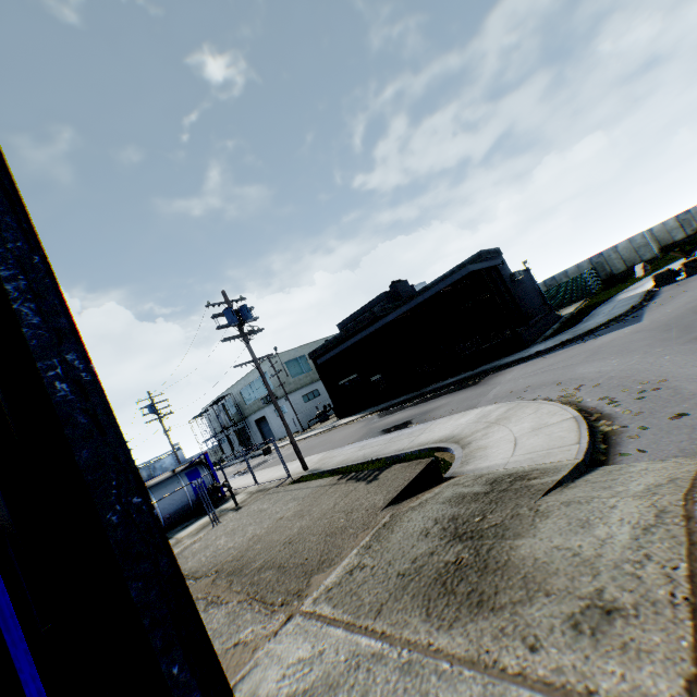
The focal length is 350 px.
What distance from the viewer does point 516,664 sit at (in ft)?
8.63

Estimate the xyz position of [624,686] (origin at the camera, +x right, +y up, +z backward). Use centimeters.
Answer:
(173, -211, -218)

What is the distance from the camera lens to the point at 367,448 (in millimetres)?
15227

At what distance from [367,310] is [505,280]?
1196cm

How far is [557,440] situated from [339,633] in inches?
220

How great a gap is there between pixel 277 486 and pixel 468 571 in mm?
13331

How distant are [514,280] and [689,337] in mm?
18109

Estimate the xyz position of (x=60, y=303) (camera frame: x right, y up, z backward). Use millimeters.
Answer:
(-1539, 241, -1861)

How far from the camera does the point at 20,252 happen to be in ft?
6.02

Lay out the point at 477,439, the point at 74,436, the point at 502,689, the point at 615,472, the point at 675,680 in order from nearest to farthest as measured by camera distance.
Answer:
the point at 74,436 < the point at 675,680 < the point at 502,689 < the point at 615,472 < the point at 477,439

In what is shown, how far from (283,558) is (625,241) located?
1718 inches

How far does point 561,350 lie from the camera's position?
16.6 m

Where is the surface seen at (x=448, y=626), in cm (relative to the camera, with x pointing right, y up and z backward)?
(94, -261, -327)

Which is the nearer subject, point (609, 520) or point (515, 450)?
point (609, 520)

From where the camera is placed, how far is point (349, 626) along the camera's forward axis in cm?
393

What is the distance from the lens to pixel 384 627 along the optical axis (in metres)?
3.65

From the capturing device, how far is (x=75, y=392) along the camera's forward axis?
1758 mm

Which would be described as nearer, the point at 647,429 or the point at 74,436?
the point at 74,436

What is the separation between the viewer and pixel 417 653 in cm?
314

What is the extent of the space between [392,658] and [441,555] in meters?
1.39

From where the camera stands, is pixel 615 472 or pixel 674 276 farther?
pixel 674 276

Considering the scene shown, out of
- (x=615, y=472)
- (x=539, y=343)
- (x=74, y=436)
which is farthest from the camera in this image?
(x=539, y=343)

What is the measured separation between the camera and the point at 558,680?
7.86ft
